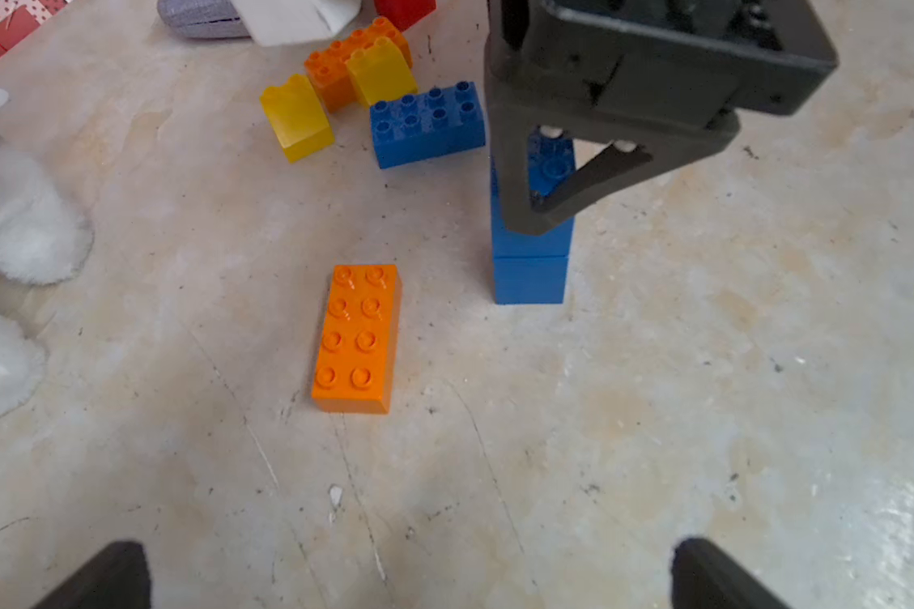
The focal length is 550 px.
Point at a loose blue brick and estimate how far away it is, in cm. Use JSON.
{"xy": [428, 122], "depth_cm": 30.7}
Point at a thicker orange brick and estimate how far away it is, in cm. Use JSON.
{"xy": [350, 57], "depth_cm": 32.9}
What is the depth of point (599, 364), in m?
0.24
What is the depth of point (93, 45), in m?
0.44
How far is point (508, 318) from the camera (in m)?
0.26
